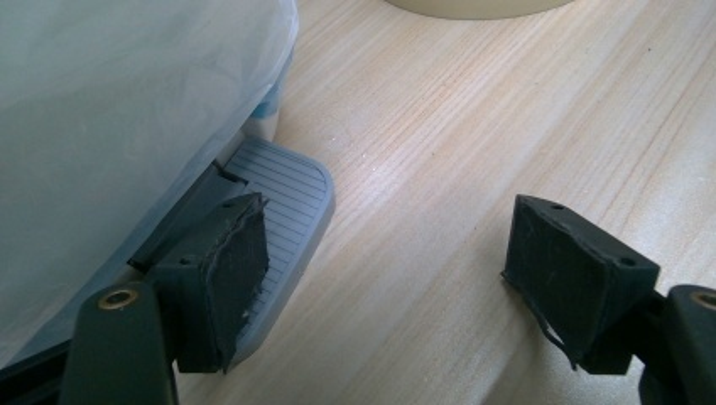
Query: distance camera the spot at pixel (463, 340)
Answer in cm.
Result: Roughly 10.5 centimeters.
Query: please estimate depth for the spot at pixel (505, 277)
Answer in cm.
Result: Roughly 10.8 centimeters.
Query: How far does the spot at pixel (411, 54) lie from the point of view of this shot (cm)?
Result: Roughly 16.6 centimeters.
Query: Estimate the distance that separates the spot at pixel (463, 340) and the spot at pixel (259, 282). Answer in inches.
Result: Roughly 2.4 inches.
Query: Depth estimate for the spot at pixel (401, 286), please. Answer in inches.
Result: Roughly 4.5 inches.
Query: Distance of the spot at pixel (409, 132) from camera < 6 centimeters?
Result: No.
